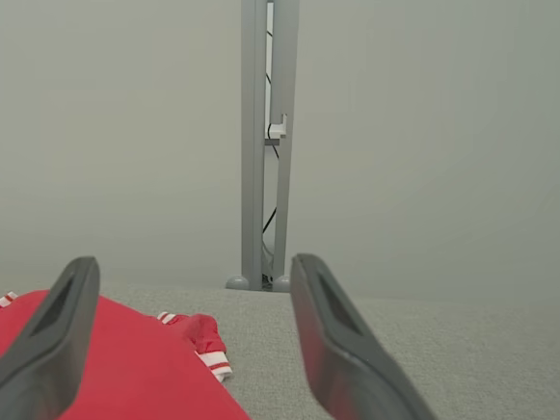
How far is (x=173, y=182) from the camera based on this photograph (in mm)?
719

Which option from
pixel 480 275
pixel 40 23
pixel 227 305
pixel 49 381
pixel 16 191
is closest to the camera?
pixel 49 381

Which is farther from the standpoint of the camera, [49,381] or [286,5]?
[286,5]

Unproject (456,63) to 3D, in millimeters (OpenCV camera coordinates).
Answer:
(225, -191, 678)

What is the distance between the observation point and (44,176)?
0.706 meters

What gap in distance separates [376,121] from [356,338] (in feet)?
2.121

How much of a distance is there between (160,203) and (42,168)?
0.641ft

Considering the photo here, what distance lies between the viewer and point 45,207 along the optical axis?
0.721 meters

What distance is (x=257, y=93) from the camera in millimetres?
688

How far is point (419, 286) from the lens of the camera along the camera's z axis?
2.584ft

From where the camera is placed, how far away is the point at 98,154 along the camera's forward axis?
2.293ft

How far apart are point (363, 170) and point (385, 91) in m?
0.111

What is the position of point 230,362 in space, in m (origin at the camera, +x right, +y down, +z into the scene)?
(-0.036, 0.113, 0.347)

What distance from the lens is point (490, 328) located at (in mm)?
440

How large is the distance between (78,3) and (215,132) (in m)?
0.261

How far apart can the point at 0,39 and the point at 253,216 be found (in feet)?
1.507

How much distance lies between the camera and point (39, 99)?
26.33 inches

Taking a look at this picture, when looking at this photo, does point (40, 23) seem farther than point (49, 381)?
Yes

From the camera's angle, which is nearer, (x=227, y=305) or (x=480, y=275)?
(x=227, y=305)

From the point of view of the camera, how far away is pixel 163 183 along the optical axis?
71.9 cm

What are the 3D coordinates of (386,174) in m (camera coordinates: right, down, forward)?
(0.148, -0.050, 0.729)

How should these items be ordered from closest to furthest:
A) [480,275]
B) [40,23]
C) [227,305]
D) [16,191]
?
[227,305] < [40,23] < [16,191] < [480,275]

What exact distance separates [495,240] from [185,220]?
45.9 centimetres
